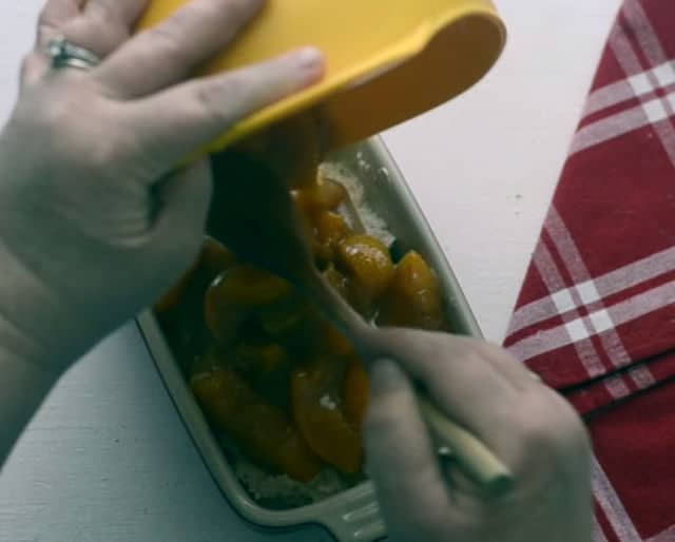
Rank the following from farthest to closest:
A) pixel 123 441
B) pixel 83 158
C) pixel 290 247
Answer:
1. pixel 123 441
2. pixel 290 247
3. pixel 83 158

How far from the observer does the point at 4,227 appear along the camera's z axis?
33 cm

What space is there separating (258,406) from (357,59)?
0.21 metres

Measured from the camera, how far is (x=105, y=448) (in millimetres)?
508

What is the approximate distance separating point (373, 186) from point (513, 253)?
0.10 meters

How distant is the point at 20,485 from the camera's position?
0.50 meters

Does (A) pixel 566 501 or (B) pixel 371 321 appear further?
(B) pixel 371 321

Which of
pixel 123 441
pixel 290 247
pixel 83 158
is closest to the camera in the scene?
pixel 83 158

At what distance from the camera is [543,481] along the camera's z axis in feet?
1.05

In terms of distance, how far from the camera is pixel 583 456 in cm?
34

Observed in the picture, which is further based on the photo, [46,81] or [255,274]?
[255,274]

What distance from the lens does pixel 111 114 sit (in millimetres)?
312

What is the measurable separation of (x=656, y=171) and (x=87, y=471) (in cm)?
37

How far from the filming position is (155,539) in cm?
50

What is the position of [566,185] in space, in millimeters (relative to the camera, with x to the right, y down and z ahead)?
(137, -51, 563)

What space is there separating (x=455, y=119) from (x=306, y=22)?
0.84 feet

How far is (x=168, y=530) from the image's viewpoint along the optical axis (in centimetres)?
50

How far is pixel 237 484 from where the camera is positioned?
46 centimetres

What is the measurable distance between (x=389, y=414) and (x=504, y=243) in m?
0.25

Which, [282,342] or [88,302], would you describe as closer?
[88,302]

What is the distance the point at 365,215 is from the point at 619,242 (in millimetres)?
154

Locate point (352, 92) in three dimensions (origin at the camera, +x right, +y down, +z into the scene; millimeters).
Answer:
(7, -79, 419)

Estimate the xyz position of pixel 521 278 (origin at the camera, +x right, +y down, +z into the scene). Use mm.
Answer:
(108, 5, 553)
